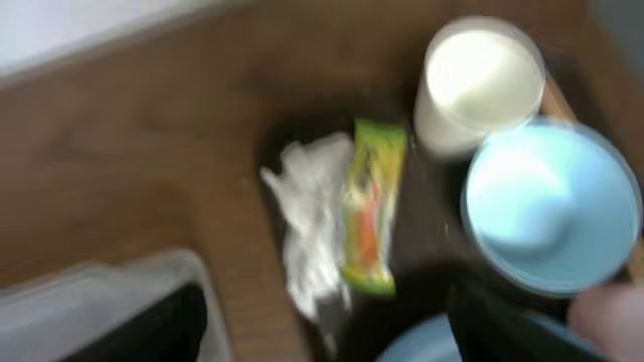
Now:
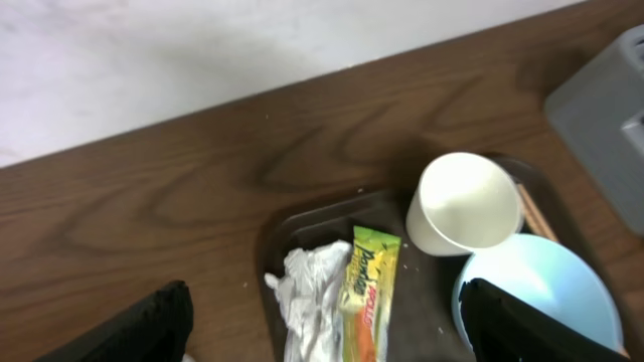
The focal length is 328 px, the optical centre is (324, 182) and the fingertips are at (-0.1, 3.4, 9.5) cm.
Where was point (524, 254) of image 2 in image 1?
[539, 146]
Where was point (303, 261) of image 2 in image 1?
[302, 158]
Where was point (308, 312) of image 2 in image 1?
[308, 208]
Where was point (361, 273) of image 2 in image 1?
[364, 170]
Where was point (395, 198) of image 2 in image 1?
[400, 94]
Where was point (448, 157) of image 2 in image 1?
[461, 37]
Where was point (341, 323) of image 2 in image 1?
[343, 219]
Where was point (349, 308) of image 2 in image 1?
[351, 204]
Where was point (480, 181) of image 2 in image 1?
[498, 60]
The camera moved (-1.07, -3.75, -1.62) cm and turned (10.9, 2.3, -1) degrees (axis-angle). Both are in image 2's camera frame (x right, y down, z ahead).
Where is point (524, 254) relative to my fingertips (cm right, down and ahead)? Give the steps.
Match in image 1: (539, 146)
Lens distortion: small
With the camera's turn undone = (539, 146) rotated by (-10.9, -2.3, 1) degrees = (520, 212)
Shift in y = 212 - 254 = -42 px
Pixels from centre = 212 - 182 = 30 px
Depth = (focal length * move down - pixels from centre * move ahead) / shift = (328 * (-3.75) - 30 * (-1.62)) / (-42) = (-1230 - (-48.6)) / (-42) = -1181.4 / (-42) = 28.1 cm
Right of the camera: about 17.4 cm
Down from the camera: about 6.3 cm
From the fingertips = (right, down, depth) - fingertips = (17.4, 6.3, 28.1) - (-0.1, 3.4, 9.5) = (17.5, 2.9, 18.6) cm
Between the fingers? no
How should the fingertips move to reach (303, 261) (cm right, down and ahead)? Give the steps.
Match in image 1: (302, 158)
Lens distortion: small
With the camera's turn undone = (302, 158) rotated by (-10.9, -2.3, 1) degrees = (288, 220)
Shift in y = 220 - 261 = -41 px
Pixels from centre = 220 - 182 = 38 px
Depth = (focal length * move down - pixels from centre * move ahead) / shift = (328 * (-3.75) - 38 * (-1.62)) / (-41) = (-1230 - (-61.56)) / (-41) = -1168.44 / (-41) = 28.5 cm
Right of the camera = (x - centre x) * depth / focal length = (303 - 324) * 28.5 / 328 = -1.8 cm
Down from the camera = (y - centre y) * depth / focal length = (261 - 182) * 28.5 / 328 = 6.9 cm
From the fingertips = (right, down, depth) - fingertips = (-1.8, 6.9, 28.5) - (-0.1, 3.4, 9.5) = (-1.7, 3.5, 19.0) cm
Between the fingers? no
